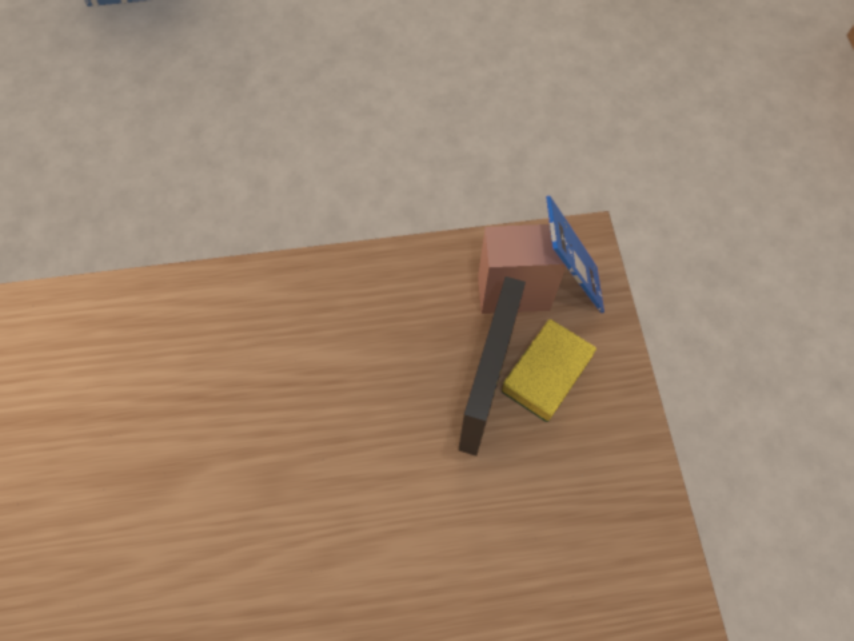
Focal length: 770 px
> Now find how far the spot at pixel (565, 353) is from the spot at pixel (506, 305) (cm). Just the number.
13.7
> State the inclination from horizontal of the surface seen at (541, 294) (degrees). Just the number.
90
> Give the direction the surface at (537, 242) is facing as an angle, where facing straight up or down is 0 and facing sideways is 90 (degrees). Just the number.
0
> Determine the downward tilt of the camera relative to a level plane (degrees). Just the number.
66
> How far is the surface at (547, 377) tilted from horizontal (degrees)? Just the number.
0
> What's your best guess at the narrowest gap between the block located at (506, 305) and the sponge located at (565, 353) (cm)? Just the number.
0.7
